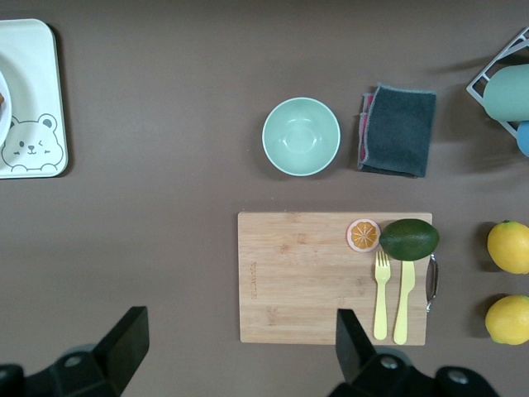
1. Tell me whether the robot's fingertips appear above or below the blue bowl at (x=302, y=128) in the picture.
Below
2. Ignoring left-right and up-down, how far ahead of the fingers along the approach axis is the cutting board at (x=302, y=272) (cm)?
Around 38.8 centimeters
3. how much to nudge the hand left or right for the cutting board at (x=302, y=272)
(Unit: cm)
Right by 7.7 centimeters
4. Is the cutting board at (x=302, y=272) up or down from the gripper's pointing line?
Down
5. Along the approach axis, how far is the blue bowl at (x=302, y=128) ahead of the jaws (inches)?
Around 15.4 inches
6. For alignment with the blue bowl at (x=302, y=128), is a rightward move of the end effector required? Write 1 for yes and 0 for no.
1
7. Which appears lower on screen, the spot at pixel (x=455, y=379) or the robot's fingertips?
The spot at pixel (x=455, y=379)
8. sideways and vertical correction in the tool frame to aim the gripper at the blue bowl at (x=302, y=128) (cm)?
Right by 7.4 centimeters / up by 13.5 centimeters
